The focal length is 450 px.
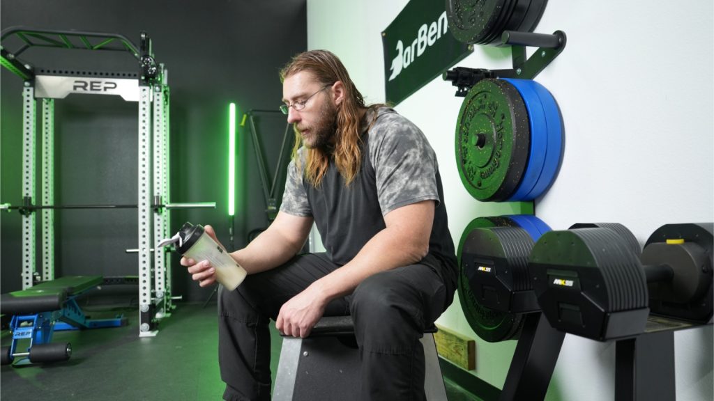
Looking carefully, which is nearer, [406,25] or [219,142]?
[406,25]

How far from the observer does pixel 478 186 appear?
127cm

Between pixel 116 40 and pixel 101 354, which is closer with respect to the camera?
pixel 101 354

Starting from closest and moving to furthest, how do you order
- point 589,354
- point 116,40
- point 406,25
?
point 589,354 < point 406,25 < point 116,40

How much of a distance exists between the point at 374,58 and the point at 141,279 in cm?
197

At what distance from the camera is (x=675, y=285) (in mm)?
743

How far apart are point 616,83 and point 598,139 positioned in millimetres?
128

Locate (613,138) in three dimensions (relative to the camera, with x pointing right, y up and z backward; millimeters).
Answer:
(577, 140, -1012)

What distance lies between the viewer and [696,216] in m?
0.82

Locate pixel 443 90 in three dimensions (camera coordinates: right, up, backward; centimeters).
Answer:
(35, 44, -180)

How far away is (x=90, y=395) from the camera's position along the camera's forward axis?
5.78 ft

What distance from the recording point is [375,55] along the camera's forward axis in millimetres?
2580

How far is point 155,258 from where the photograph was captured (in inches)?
130

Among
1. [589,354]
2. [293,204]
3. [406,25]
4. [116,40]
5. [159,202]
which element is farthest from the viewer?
[116,40]

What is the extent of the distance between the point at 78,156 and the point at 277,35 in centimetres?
204

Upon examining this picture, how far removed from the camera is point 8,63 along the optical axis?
2.85 metres

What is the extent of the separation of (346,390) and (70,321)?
2.46 m

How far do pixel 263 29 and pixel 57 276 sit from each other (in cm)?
278

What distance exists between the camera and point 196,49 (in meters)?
4.05

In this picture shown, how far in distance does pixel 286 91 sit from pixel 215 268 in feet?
1.86

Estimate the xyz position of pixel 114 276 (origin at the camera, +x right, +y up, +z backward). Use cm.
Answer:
(-191, -60, -353)

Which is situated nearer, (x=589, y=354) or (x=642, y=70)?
(x=642, y=70)

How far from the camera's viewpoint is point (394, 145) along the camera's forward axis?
3.82ft
